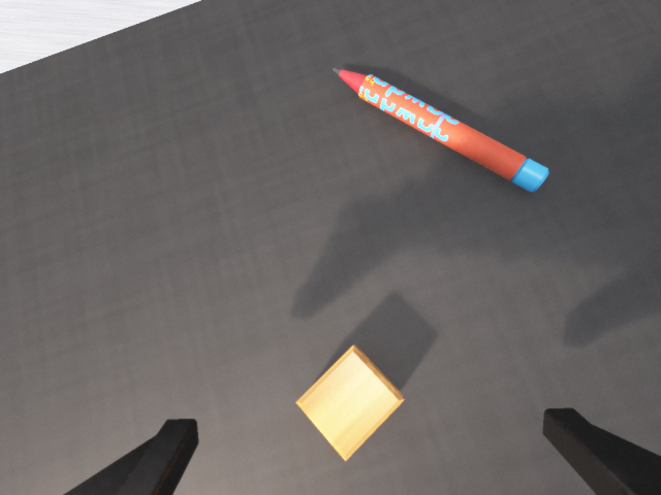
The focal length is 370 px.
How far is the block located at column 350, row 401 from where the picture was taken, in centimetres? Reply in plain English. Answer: The block located at column 350, row 401 appears at a camera distance of 10.5 centimetres.
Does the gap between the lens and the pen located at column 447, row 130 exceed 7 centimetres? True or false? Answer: True.
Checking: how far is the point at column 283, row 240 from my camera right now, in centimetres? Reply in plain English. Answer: The point at column 283, row 240 has a depth from the camera of 13.8 centimetres.
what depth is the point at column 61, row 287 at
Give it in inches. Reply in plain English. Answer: From the lens, the point at column 61, row 287 is about 5.7 inches away.
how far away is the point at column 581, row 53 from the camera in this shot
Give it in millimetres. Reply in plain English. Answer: Looking through the camera, the point at column 581, row 53 is about 144 millimetres away.
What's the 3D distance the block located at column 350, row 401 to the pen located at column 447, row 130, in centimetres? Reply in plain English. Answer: The straight-line distance between the block located at column 350, row 401 and the pen located at column 447, row 130 is 9.8 centimetres.
